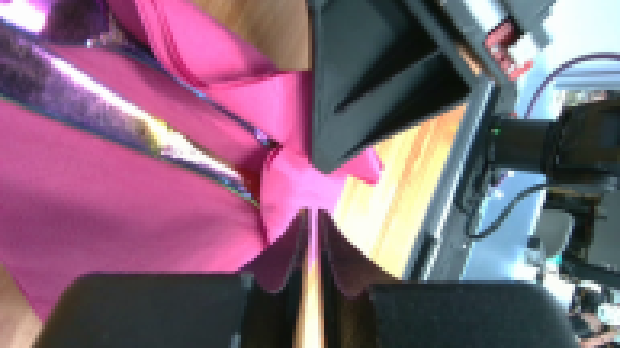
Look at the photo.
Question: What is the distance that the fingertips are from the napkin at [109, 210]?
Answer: The straight-line distance between the gripper tips and the napkin at [109, 210] is 8.2 cm.

